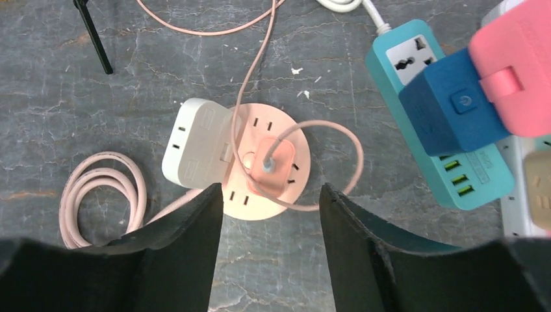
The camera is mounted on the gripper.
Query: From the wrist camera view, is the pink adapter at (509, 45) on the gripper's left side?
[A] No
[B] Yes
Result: A
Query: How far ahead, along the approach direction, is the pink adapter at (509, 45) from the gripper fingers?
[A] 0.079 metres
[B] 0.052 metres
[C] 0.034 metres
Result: B
